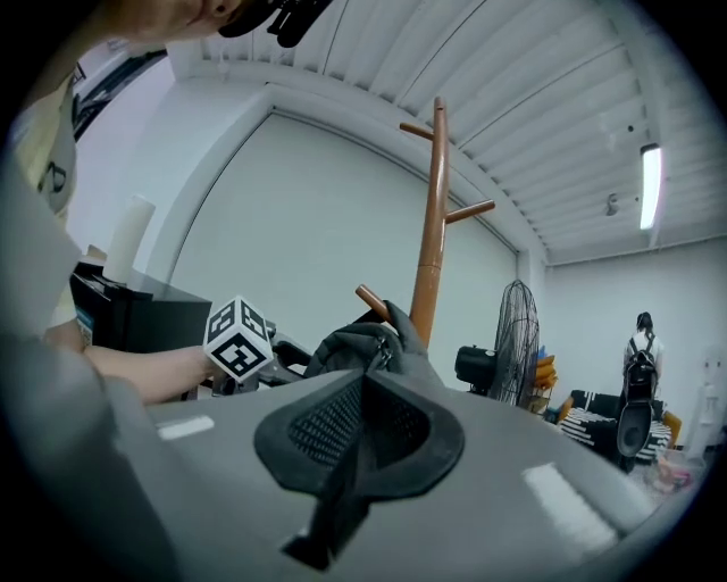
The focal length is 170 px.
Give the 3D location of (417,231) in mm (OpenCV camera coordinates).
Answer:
(456, -477, 1455)

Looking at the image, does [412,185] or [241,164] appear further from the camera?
[412,185]

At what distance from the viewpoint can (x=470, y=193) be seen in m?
1.601

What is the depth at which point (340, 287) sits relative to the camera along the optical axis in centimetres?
116.2

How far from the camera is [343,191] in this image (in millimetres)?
1234

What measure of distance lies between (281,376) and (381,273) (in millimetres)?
1109

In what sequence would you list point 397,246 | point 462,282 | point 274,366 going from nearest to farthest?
point 274,366 < point 397,246 < point 462,282

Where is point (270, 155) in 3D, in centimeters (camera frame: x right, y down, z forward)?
(-74.4, -101.0, 104.1)

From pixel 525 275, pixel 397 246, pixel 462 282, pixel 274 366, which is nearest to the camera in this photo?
pixel 274 366

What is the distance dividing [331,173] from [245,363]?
1430mm

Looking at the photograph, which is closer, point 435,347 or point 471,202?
point 435,347

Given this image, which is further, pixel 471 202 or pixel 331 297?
pixel 471 202

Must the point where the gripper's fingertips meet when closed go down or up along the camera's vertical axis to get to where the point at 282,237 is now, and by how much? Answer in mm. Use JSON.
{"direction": "up", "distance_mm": 370}

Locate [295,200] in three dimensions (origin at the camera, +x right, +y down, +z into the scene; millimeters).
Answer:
(-502, -599, 1096)

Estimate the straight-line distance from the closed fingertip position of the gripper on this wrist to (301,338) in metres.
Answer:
1.062

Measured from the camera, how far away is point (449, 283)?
5.109 ft

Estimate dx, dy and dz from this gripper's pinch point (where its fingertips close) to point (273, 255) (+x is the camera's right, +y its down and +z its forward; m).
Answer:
(-0.596, -0.244, 0.912)

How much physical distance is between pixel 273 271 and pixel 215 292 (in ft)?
1.329

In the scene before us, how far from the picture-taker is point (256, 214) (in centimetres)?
99.0

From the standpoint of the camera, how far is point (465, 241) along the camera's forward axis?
1722mm

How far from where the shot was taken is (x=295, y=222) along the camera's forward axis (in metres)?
1.087

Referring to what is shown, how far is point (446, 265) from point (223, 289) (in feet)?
5.997

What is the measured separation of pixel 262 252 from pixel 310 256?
1.030 ft

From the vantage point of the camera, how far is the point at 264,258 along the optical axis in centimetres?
99.7

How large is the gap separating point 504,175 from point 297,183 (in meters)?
2.203

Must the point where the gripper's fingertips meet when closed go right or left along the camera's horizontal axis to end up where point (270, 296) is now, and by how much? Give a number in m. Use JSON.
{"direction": "left", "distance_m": 0.595}

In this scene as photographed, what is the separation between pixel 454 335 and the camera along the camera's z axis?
60.30 inches
